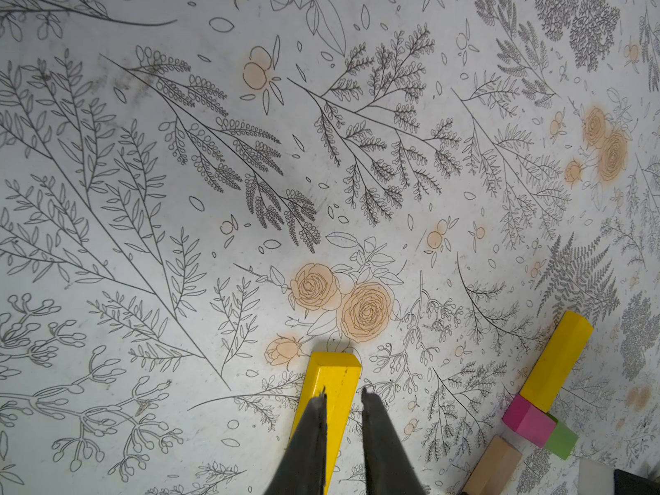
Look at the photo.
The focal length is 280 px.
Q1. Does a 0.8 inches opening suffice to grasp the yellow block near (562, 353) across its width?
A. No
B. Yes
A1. A. No

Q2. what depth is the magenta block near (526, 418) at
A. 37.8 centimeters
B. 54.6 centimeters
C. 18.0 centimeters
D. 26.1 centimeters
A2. D. 26.1 centimeters

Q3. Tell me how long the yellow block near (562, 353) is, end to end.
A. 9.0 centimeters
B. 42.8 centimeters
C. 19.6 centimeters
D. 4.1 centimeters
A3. A. 9.0 centimeters

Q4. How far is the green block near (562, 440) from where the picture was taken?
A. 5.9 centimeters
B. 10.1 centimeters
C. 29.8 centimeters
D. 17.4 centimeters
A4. C. 29.8 centimeters

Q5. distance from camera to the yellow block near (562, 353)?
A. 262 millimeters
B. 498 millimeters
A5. A. 262 millimeters

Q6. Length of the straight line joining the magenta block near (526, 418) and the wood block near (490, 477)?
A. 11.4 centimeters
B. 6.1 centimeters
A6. B. 6.1 centimeters

